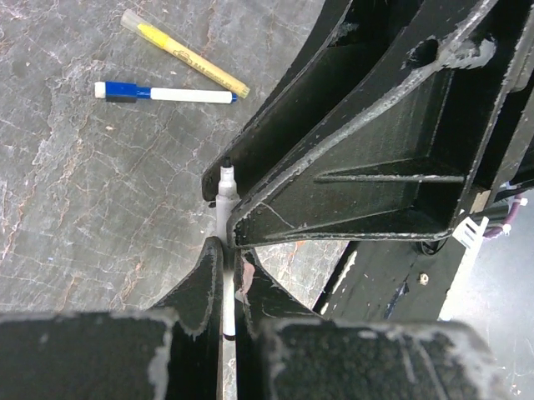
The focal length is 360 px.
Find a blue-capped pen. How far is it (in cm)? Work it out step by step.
Location: (119, 92)
Endpoints: (94, 91), (232, 93)
Apparent size = sqrt((232 - 94)^2 + (93 - 91)^2) = 138 px
Real size: about 11.1 cm
Depth = focal length * real size / apparent size = 360 * 11.1 / 138 = 29.0 cm
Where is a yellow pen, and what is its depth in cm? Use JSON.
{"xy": [134, 22], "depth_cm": 29.4}
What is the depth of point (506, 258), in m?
0.40
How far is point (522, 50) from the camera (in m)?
0.10
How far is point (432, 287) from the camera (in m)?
0.35
